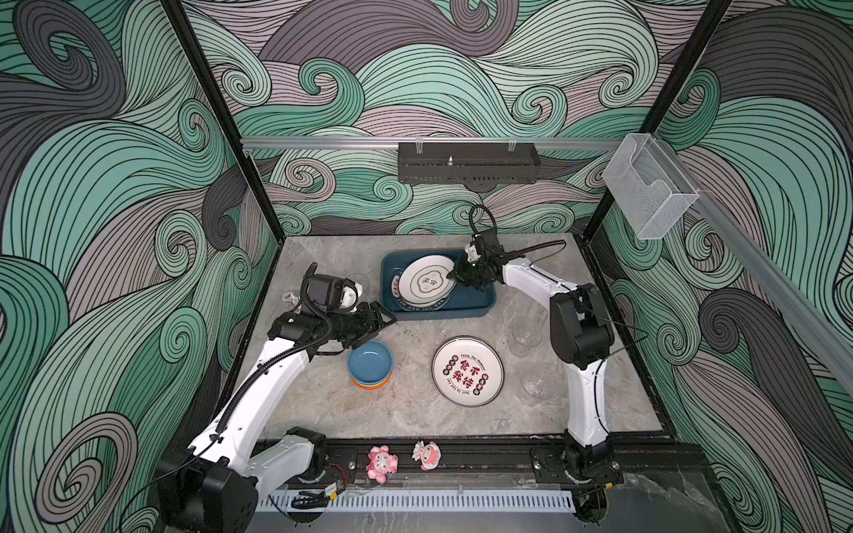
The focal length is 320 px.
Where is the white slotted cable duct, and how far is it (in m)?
(439, 500), 0.710 m
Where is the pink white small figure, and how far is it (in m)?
(429, 455), 0.734 m
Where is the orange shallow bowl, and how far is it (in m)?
(368, 387), 0.826 m
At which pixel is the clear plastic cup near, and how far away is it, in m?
(535, 385), 0.873 m
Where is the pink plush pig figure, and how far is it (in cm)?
(381, 463), 72.0 cm
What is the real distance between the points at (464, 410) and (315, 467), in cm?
37.6
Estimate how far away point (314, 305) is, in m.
0.592
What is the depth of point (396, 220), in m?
1.221
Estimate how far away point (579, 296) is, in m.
0.603
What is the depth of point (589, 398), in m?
0.605
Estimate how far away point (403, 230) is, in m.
1.275
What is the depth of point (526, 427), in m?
0.808
